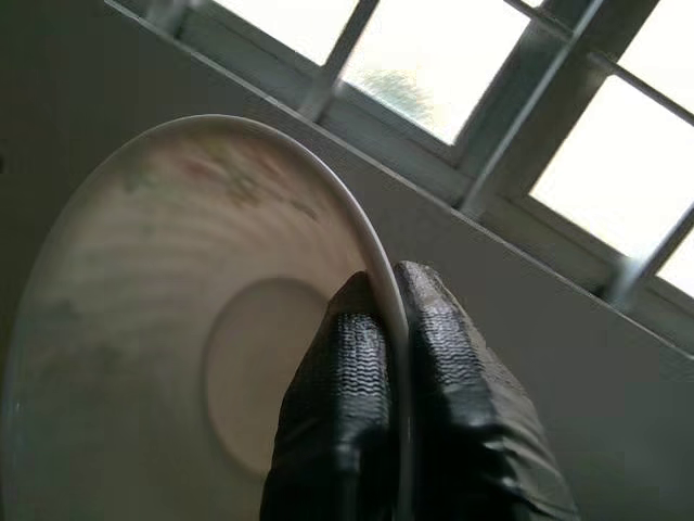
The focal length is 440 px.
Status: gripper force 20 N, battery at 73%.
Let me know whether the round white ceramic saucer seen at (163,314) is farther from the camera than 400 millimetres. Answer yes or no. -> No.
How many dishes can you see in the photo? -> Just one dish.
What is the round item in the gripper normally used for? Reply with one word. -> Serving
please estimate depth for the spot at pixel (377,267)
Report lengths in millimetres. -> I'd say 78 millimetres.
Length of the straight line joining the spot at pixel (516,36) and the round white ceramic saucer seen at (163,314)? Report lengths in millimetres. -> 444 millimetres or so.
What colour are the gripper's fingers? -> The gripper's fingers are black.
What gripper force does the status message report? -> The reported gripper force is 20 N.
